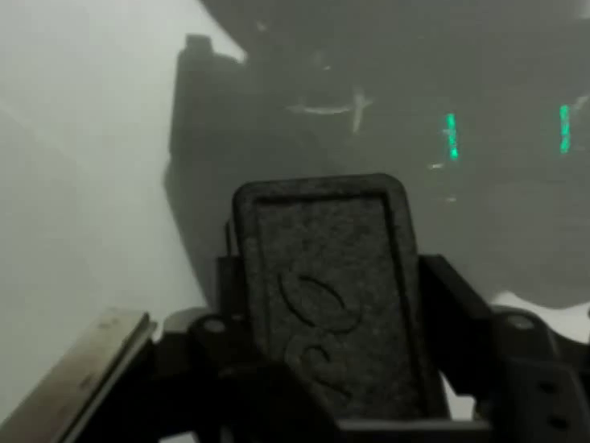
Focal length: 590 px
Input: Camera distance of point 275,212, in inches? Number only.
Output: 6.7
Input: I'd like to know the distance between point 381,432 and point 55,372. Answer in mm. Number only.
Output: 57
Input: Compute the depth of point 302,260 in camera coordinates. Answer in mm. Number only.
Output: 166
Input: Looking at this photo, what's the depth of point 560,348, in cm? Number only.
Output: 12.9
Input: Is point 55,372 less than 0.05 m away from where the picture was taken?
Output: no
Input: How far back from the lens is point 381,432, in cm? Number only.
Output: 9.6
